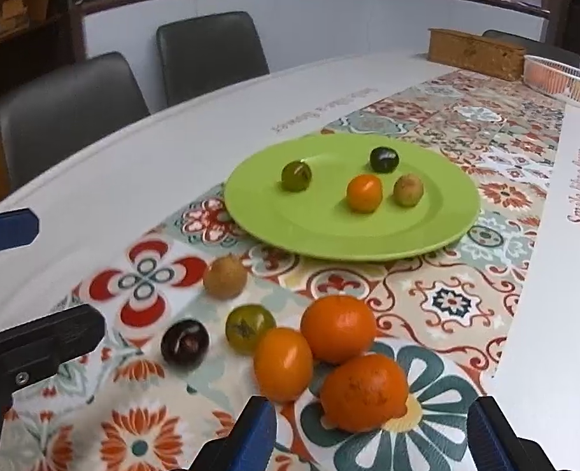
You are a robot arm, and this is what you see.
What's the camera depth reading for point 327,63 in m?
Point 327,63 lies at roughly 0.893 metres from the camera.
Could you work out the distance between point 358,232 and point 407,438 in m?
The direct distance between point 358,232 and point 407,438 works out to 0.166 metres.
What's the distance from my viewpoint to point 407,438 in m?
From the lens, point 407,438 is about 0.166 metres away.
